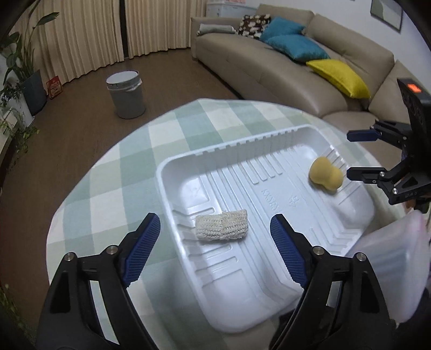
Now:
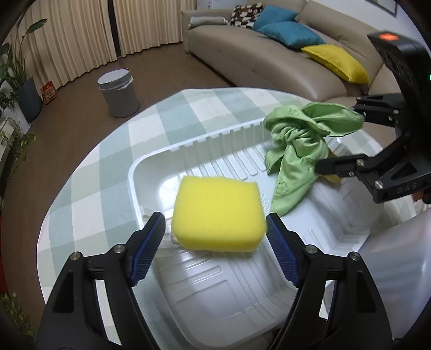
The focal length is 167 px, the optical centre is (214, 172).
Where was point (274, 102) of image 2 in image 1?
[281, 116]
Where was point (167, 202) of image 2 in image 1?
[190, 200]
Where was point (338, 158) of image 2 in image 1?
moved
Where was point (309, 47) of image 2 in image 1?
[313, 62]
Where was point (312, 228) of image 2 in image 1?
[312, 227]
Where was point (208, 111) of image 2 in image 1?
[223, 121]
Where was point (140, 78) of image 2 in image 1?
[147, 81]
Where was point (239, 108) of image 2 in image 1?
[251, 120]
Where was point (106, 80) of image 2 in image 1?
[115, 80]
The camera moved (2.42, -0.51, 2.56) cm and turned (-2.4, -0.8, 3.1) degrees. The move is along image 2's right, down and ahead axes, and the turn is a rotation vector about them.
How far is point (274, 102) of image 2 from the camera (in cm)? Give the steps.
In image 1: (281, 116)
Lens distortion: too large to triangulate
Depth by eye ≈ 27.3 cm
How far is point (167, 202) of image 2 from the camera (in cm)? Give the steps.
In image 1: (190, 200)
Lens distortion: small
Without the rotation = (190, 200) rotated by (2.4, 0.8, -3.1) degrees = (194, 194)
Parallax in x = 194 − 167 = 27 px
Pixels from centre = 194 − 214 = -20 px
Depth = (focal length × move right − pixels from centre × move ahead) ÷ parallax = (167 × 2.42 − (-20) × 2.56) ÷ 27 = (404.14 − (-51.2)) ÷ 27 = 455.34 ÷ 27 = 16.9 cm
